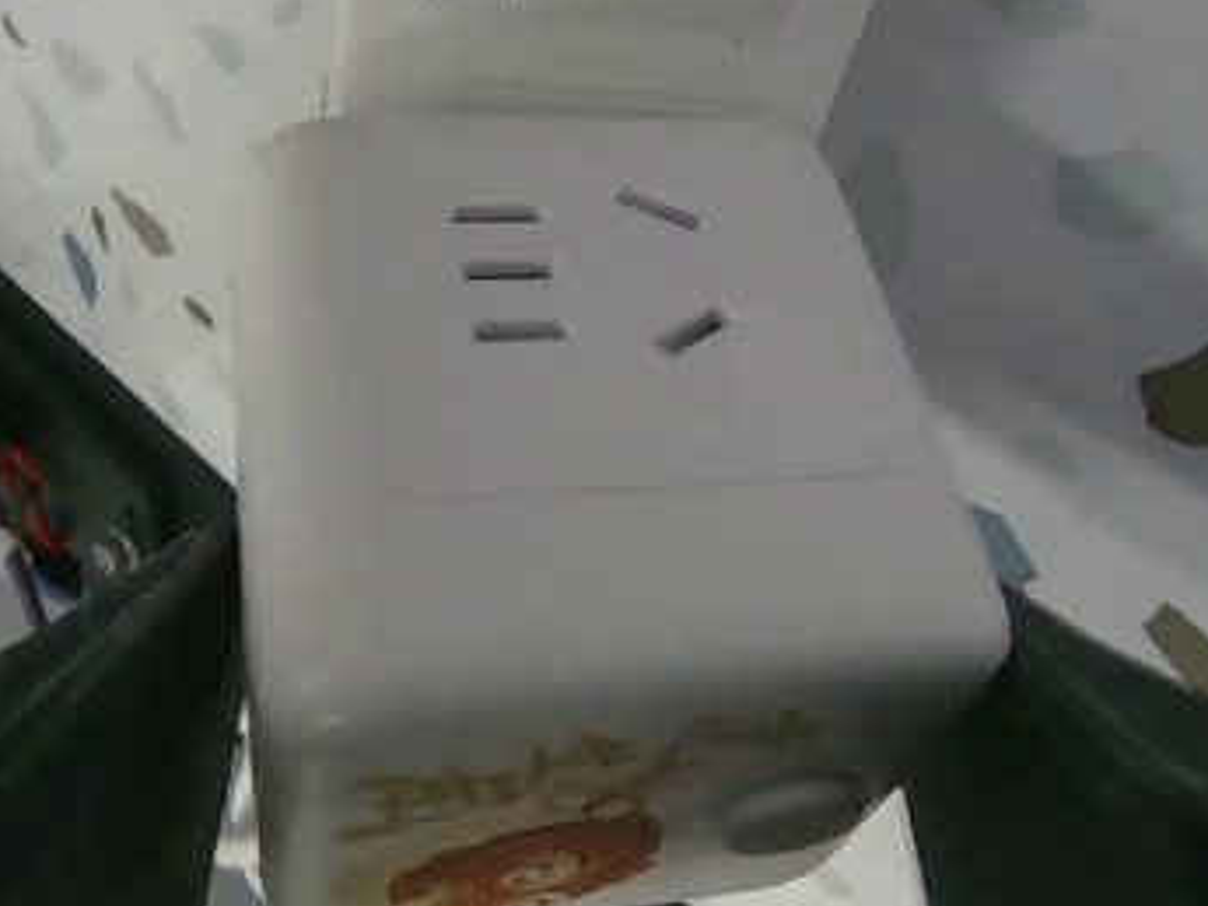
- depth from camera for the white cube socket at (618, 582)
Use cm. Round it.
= 10
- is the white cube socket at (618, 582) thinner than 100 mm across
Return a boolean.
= true
